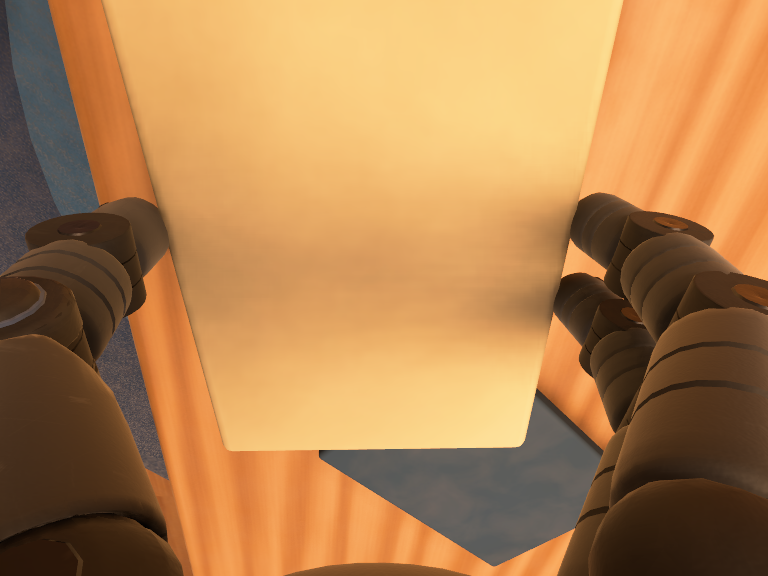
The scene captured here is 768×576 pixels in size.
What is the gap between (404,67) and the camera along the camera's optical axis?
121 mm

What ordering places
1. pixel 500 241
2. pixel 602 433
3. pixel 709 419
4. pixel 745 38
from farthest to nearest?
pixel 602 433
pixel 745 38
pixel 500 241
pixel 709 419

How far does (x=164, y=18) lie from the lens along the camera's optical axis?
115 millimetres

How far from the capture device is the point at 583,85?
12.4cm

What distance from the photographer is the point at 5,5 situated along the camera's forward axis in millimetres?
597

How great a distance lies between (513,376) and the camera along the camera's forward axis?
178mm

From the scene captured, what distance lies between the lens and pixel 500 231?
0.480ft

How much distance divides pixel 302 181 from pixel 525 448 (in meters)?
0.333

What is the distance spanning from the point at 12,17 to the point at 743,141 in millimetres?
859

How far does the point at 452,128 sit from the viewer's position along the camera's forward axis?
0.425 ft

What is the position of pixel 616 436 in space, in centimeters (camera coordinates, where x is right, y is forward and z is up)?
(5.3, 10.0, -3.4)

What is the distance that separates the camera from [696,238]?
0.370 feet

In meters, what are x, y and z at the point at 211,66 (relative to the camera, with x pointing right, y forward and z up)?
(-0.048, 0.121, 0.061)

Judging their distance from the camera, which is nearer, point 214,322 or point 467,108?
point 467,108

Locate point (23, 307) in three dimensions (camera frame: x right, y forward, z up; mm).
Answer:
(-67, 81, -4)

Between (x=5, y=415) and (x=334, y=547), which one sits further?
(x=334, y=547)

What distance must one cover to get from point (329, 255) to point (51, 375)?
9.1cm

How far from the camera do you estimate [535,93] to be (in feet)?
0.411

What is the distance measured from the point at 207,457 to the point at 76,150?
574 mm

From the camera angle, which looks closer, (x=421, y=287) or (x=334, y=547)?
(x=421, y=287)

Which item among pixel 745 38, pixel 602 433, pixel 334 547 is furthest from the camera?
pixel 334 547

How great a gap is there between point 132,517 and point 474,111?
12.3 cm

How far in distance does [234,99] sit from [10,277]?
0.235 ft
